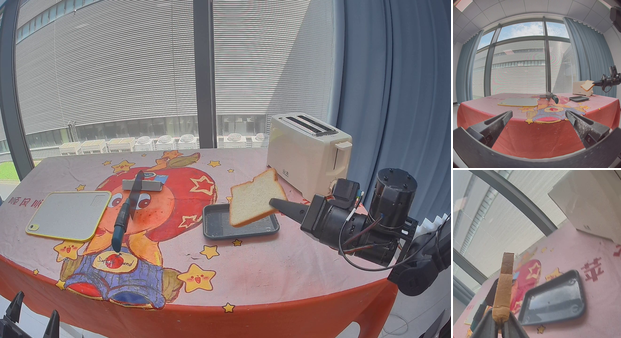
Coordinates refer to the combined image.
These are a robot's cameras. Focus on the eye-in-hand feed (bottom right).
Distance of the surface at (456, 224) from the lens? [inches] 39.8in.
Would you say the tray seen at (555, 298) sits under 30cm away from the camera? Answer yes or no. Yes.
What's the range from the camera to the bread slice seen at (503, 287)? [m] 0.082m.
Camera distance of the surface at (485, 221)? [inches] 36.7in.
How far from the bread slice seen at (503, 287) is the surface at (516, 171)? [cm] 89.7cm.
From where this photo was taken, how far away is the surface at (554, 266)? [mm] 314mm.
